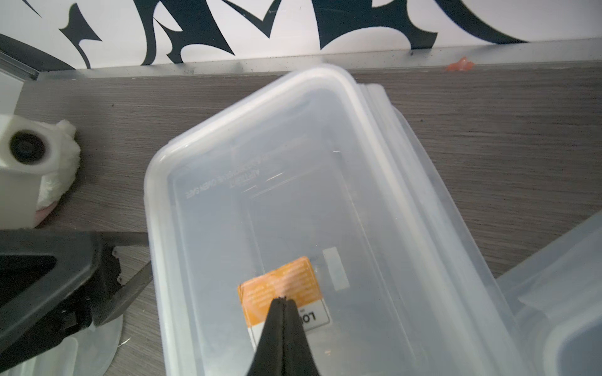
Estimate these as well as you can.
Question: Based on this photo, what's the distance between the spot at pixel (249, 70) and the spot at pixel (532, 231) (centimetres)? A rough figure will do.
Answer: about 33 cm

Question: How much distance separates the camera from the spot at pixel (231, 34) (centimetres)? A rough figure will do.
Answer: about 27 cm

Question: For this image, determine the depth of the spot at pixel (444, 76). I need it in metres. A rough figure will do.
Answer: about 0.20 m

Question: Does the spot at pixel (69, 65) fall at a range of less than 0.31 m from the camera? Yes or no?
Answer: no

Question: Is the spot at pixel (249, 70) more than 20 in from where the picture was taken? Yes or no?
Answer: no

